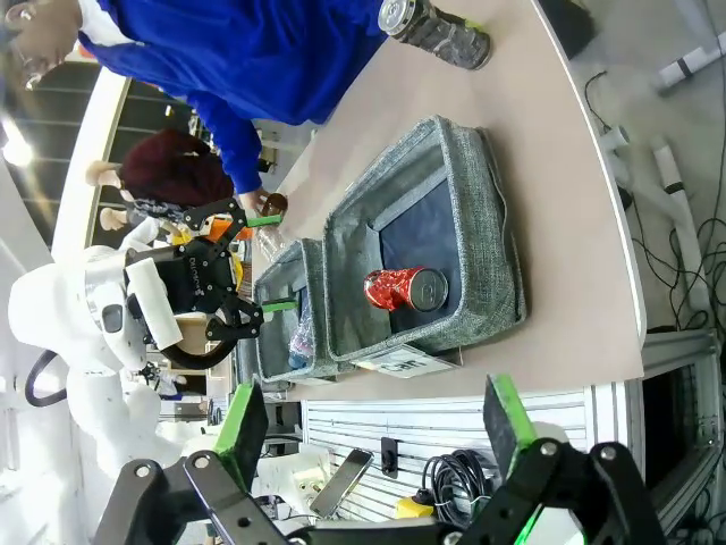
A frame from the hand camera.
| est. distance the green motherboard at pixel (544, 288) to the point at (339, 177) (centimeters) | green motherboard not found |
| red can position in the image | (404, 288) |
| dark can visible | true |
